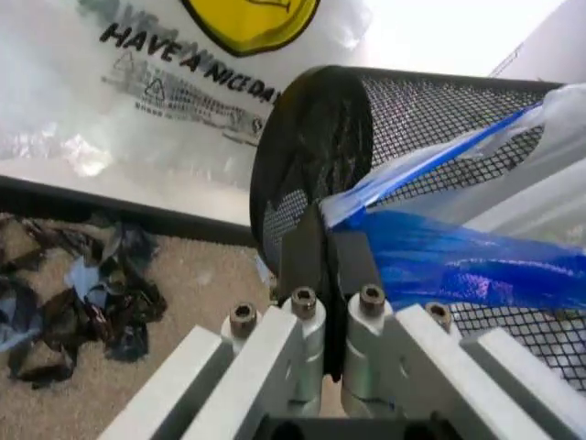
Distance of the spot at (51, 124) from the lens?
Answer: I'd estimate 23.9 cm.
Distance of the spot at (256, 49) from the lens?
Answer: I'd estimate 30.6 cm.
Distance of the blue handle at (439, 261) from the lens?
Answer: I'd estimate 12.1 cm.
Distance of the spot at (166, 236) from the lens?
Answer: I'd estimate 53.0 cm.
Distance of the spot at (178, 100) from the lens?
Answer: I'd estimate 29.0 cm.
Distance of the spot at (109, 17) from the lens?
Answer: I'd estimate 21.9 cm.
